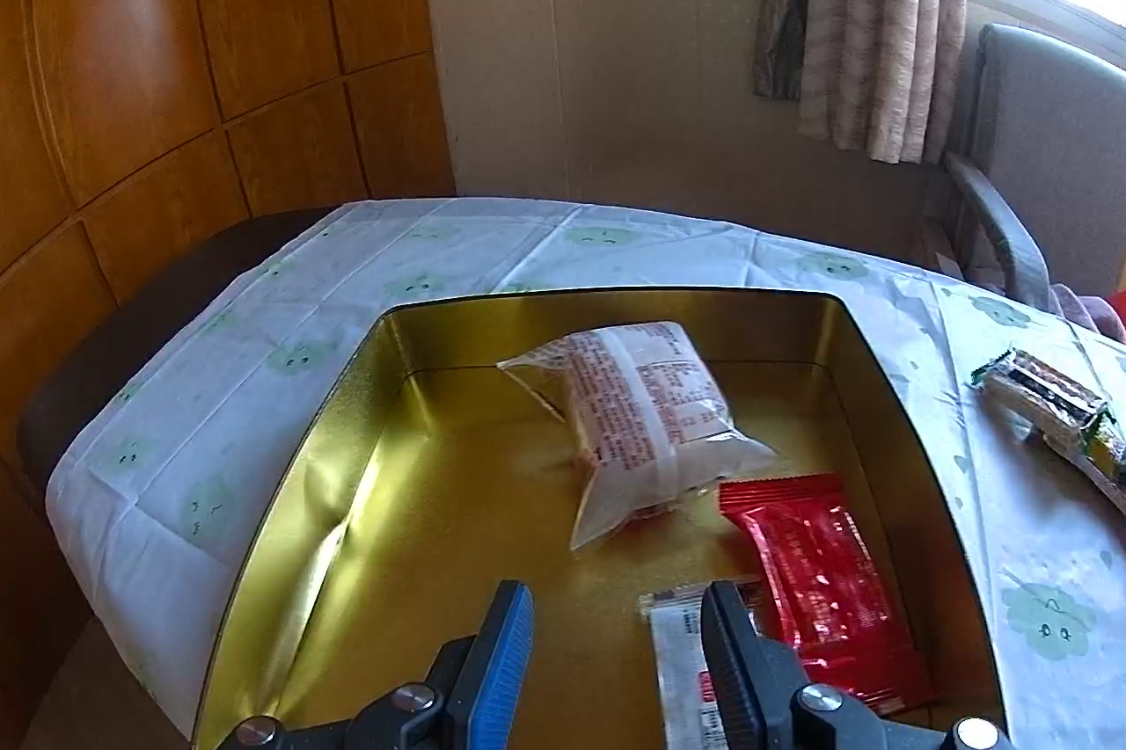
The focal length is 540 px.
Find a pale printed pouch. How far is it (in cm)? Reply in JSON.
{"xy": [637, 417], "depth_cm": 22.1}
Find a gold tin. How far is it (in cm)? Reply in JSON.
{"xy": [347, 452], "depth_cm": 26.3}
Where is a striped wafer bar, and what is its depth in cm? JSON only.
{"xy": [1041, 386], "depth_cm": 27.2}
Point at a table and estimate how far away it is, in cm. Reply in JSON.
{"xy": [470, 250], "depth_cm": 46.7}
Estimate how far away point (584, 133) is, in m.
1.337
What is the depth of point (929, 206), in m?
1.066
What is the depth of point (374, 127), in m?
1.199
